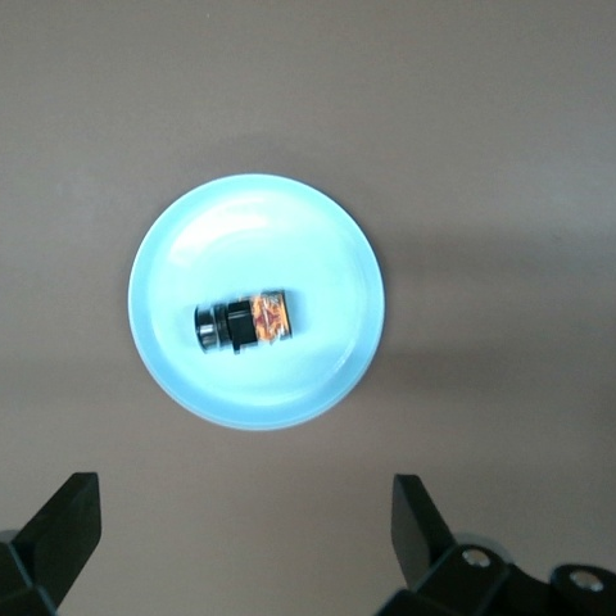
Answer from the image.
What's the approach distance from the fingertips to the blue plate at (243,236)?
Options: 8 inches | 5 inches
-> 8 inches
alignment move for the blue plate?
Options: left by 1 inch / down by 4 inches | left by 1 inch / up by 4 inches
-> left by 1 inch / up by 4 inches
